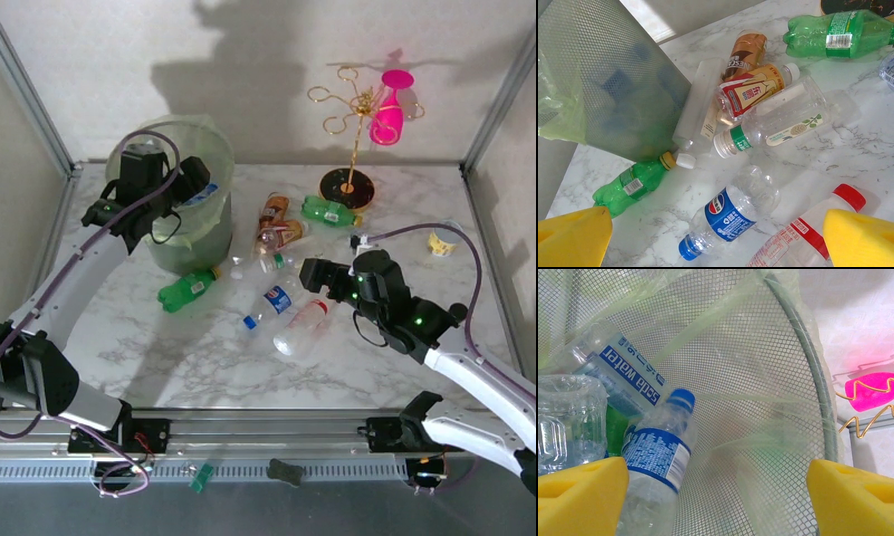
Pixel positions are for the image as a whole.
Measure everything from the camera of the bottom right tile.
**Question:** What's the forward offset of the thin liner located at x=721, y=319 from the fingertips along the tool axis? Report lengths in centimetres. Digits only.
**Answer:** 14.1

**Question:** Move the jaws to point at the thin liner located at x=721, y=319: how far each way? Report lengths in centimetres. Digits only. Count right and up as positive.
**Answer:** [+0.2, +4.0]

